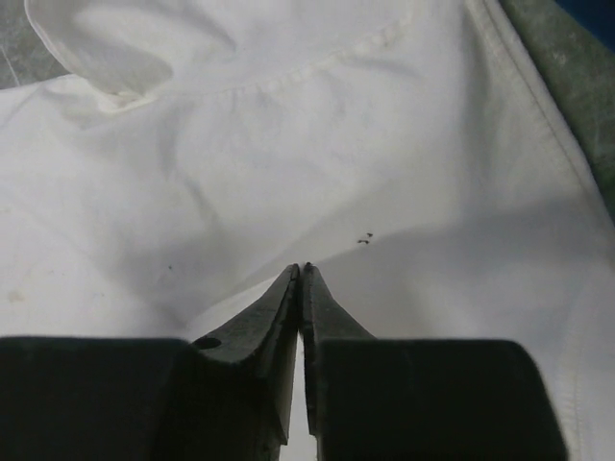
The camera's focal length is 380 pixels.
Prompt: Does the TCP fall short of the white cloth at (225,143) after 6 cm along its heading?
Response: yes

Prompt: does the gripper's pointing line pass within 3 cm of the white cloth at (225,143)
Response: no

